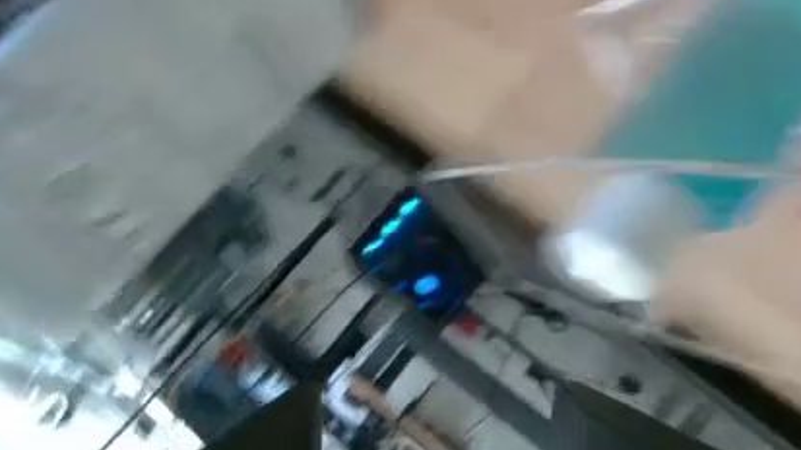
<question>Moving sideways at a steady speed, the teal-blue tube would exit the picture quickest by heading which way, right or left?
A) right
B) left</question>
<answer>A</answer>
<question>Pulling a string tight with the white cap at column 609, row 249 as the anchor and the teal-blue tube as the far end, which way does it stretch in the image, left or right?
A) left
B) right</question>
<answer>B</answer>
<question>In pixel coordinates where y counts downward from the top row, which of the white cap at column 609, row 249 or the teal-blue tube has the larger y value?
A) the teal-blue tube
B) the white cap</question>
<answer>B</answer>
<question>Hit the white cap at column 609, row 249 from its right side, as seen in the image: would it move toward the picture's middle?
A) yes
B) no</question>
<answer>A</answer>
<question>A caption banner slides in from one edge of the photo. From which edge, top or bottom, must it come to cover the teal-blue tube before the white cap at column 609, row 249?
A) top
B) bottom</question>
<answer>A</answer>
